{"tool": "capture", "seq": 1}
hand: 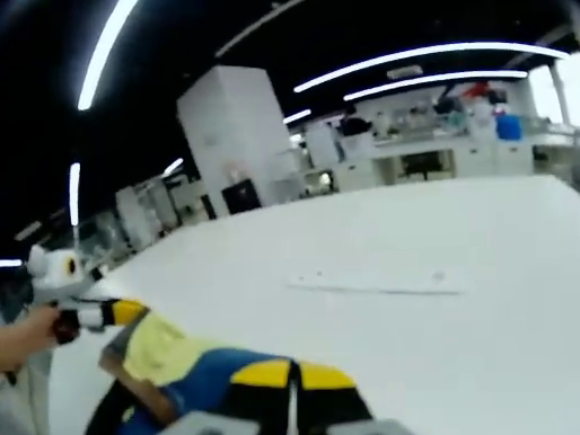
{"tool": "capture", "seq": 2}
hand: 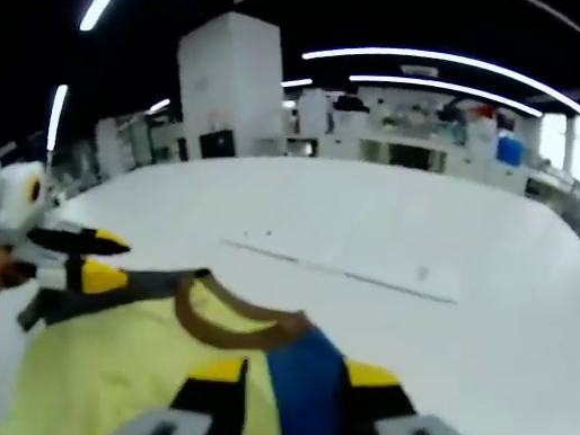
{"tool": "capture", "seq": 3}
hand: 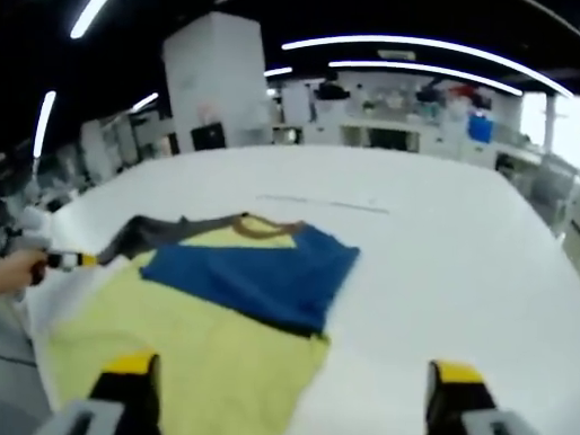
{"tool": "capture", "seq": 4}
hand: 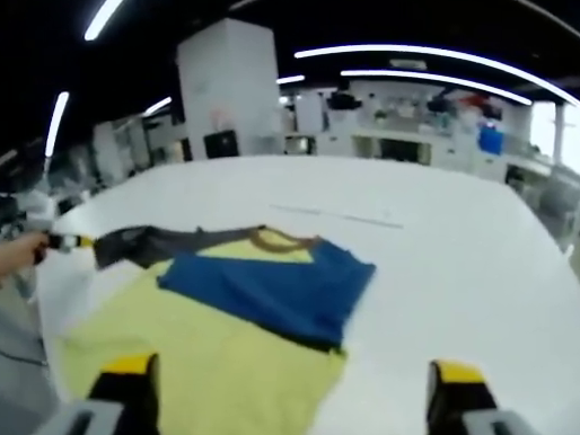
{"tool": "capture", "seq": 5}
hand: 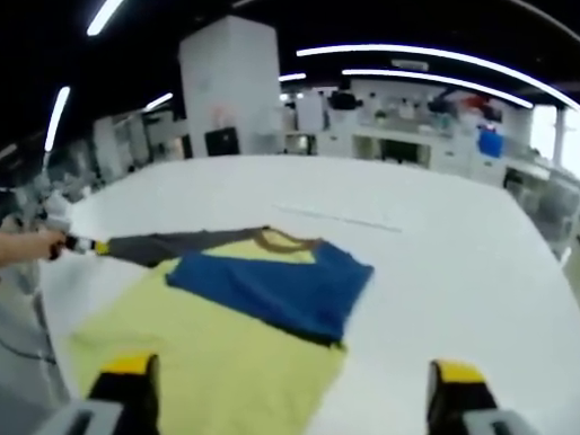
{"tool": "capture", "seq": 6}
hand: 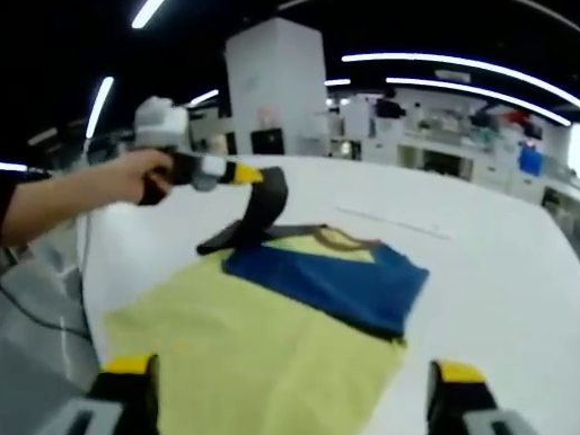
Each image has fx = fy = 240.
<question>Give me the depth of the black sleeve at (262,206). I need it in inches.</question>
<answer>14.1</answer>
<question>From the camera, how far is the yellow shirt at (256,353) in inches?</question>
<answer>8.8</answer>
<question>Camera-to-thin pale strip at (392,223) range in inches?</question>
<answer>19.3</answer>
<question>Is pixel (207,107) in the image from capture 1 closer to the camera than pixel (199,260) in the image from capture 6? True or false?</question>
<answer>False.</answer>
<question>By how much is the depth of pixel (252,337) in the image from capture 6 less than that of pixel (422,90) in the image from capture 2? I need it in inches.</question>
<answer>185.3</answer>
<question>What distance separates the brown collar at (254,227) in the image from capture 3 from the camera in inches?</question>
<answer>15.8</answer>
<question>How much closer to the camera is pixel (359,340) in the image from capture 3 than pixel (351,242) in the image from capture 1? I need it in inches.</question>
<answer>11.7</answer>
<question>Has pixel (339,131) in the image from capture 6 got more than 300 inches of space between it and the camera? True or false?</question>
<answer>False.</answer>
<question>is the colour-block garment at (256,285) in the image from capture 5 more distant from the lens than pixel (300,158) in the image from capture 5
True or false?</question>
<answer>False.</answer>
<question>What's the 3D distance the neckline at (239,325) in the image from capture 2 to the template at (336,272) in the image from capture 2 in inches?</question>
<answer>4.5</answer>
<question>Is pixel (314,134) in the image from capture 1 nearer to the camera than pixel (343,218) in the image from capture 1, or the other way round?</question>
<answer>pixel (343,218) in the image from capture 1</answer>
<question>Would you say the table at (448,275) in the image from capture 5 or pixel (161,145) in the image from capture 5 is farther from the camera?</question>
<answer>pixel (161,145) in the image from capture 5</answer>
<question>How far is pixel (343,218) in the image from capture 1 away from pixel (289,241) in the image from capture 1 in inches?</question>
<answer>6.7</answer>
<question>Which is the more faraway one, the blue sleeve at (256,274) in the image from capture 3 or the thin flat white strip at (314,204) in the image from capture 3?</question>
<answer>thin flat white strip</answer>
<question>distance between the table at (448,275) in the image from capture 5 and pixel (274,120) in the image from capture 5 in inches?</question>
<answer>105.2</answer>
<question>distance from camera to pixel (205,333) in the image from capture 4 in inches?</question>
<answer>9.4</answer>
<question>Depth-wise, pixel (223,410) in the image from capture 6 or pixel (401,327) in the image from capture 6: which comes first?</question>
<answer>pixel (223,410) in the image from capture 6</answer>
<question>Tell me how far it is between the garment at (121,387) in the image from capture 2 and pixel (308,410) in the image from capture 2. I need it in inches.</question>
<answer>5.5</answer>
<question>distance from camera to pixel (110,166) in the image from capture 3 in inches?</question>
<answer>173.6</answer>
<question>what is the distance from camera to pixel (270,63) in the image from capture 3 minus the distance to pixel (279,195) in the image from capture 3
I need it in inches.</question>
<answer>165.8</answer>
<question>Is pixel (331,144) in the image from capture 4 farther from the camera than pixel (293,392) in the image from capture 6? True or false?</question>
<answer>True.</answer>
